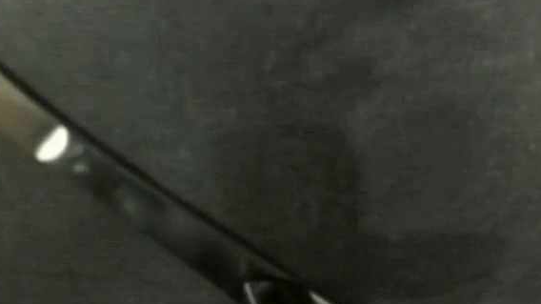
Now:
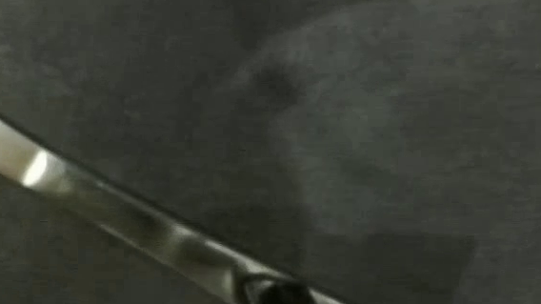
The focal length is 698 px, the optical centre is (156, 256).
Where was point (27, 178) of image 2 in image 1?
moved
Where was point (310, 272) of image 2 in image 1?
moved
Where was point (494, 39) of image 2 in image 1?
out of view
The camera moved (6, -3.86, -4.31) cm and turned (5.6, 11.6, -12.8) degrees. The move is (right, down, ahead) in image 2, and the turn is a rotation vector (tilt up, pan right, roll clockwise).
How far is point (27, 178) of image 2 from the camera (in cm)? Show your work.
Same point in image 1: it moved, so can't triangulate
Estimated depth ≈ 15.6 cm
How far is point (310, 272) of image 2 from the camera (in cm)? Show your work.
Same point in image 1: it moved, so can't triangulate
Estimated depth ≈ 16.8 cm
